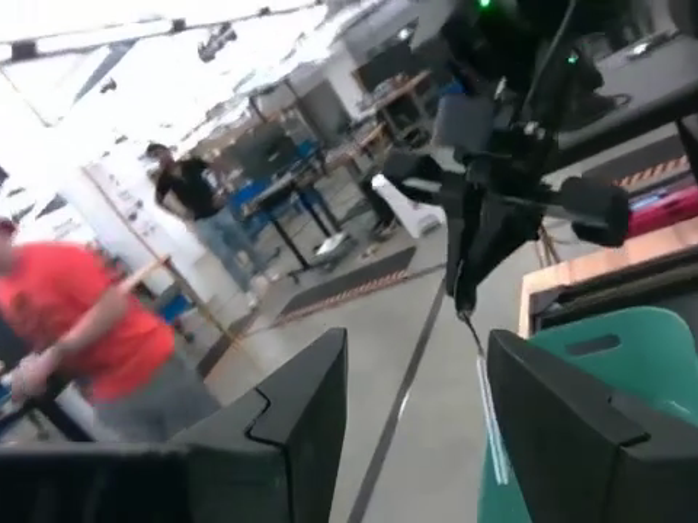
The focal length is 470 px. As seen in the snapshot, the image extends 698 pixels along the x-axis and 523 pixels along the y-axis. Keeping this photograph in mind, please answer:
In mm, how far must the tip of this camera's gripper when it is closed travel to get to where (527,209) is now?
249

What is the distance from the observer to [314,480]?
2.84 inches

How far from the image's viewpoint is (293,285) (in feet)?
15.861

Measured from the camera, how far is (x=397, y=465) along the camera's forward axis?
1886 mm

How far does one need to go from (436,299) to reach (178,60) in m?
3.990

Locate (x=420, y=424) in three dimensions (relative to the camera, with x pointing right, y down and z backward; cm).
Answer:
(31.3, 70.6, -200.8)

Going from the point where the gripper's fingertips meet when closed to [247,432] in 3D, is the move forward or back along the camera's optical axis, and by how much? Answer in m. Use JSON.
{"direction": "back", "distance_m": 0.048}

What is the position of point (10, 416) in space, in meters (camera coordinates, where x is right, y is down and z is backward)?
(-1.873, 0.861, -2.696)

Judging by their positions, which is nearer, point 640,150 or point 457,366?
point 457,366

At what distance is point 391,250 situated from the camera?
159.13 inches

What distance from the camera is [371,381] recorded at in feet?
8.336

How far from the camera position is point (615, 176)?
2788 millimetres

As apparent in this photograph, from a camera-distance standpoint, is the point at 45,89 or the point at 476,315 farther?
the point at 45,89

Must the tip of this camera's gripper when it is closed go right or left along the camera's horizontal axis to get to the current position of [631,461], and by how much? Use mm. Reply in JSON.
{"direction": "right", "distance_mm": 17}

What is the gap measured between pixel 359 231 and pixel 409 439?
3013mm

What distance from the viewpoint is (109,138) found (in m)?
5.070

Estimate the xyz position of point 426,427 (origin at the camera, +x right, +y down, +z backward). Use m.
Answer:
(0.332, 0.706, -1.971)

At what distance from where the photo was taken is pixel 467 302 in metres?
0.347

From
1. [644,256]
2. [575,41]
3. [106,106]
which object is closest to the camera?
[575,41]

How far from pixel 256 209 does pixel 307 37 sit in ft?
7.344

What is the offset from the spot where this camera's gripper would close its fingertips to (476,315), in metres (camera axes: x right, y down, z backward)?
(0.678, 0.276, -2.415)

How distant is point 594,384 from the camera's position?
7.3 cm

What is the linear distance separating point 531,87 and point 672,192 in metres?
1.636

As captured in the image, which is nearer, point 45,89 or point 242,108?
point 45,89

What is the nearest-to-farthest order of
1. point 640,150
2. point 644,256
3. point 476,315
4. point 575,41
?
point 575,41
point 644,256
point 476,315
point 640,150

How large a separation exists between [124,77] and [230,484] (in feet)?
19.026

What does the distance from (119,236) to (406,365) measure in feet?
12.670
